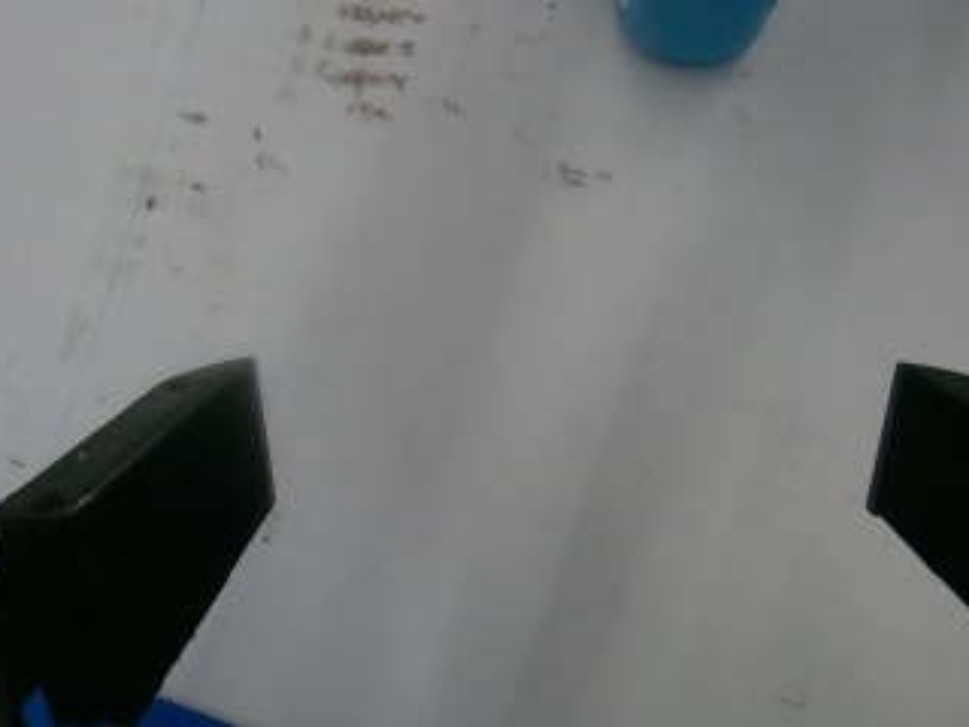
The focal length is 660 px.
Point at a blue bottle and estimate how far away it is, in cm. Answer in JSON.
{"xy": [713, 37], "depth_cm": 18.6}
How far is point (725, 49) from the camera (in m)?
0.190
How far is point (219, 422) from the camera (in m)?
0.083
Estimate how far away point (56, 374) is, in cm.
21.2
